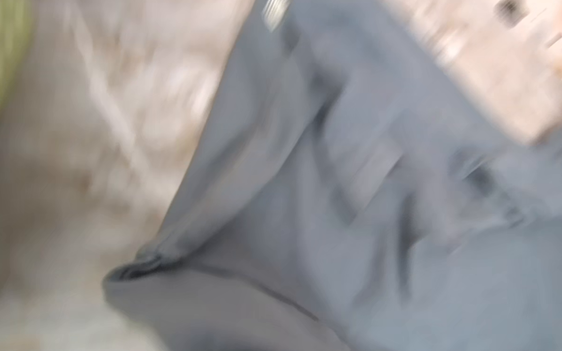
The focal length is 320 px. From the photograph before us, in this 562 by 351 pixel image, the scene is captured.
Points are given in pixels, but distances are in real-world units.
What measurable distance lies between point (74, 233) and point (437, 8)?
0.432m

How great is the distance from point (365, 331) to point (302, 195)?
10.7cm

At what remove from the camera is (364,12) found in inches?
13.01

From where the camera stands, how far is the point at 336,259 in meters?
0.227

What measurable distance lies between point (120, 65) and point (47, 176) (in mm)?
80

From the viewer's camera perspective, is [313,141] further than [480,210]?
No

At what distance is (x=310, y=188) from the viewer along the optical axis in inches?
9.43

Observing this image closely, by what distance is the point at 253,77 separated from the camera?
26.7 cm

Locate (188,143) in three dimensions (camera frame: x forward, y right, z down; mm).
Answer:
(237, -61, -18)

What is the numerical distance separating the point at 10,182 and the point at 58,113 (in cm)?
4.4

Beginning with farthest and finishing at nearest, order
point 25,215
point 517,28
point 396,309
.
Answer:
1. point 517,28
2. point 396,309
3. point 25,215

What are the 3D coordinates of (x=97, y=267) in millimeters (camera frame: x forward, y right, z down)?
(196, -102, 51)

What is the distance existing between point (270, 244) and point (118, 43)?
0.161 meters

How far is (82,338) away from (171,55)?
178 mm

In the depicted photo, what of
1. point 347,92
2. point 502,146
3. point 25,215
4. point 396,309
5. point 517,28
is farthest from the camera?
point 517,28

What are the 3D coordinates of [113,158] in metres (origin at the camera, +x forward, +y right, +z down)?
(0.220, -0.100, -0.007)

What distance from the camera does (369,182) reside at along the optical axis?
9.79 inches

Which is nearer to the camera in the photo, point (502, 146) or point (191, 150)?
point (191, 150)

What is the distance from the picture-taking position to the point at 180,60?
0.256m

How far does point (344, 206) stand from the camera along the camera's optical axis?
24.1cm

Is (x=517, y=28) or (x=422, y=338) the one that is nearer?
(x=422, y=338)

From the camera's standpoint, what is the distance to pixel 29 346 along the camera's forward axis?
176 mm

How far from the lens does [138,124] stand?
0.759 feet
